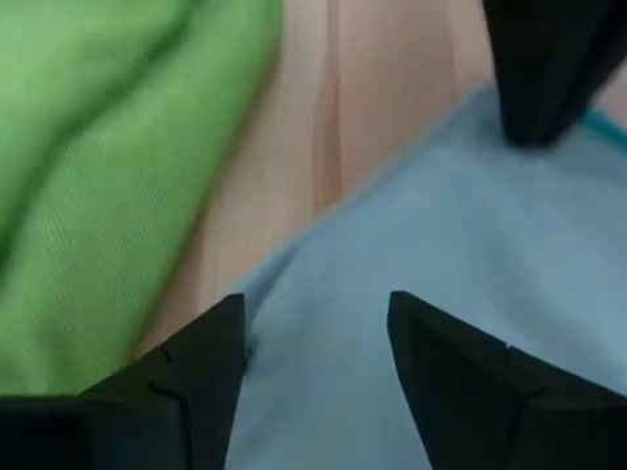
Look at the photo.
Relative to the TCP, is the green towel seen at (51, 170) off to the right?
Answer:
Nope
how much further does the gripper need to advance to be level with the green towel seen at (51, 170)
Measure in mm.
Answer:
Approx. 33 mm
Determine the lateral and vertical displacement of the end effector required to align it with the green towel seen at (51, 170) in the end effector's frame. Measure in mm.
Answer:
80 mm left, 29 mm up
